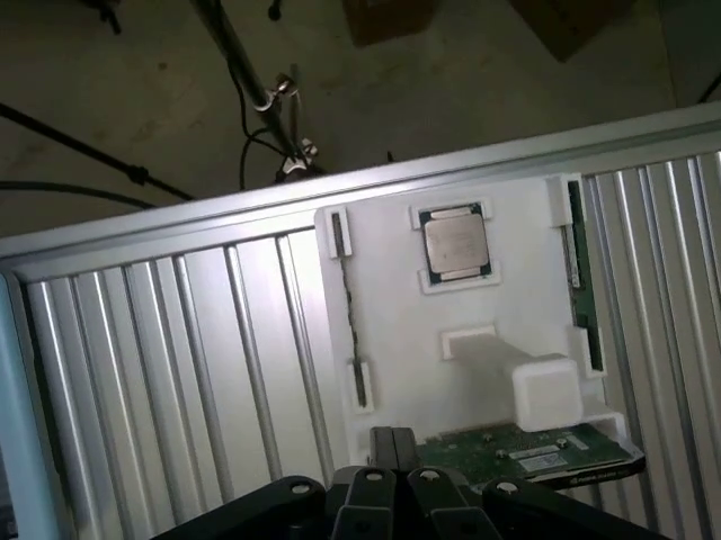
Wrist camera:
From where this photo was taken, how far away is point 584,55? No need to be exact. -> 119 cm
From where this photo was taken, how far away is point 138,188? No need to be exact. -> 115 cm
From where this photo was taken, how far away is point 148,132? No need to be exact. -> 117 cm
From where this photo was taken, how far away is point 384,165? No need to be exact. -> 33 cm
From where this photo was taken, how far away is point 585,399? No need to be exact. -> 33 cm
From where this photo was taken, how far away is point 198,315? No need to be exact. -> 33 cm
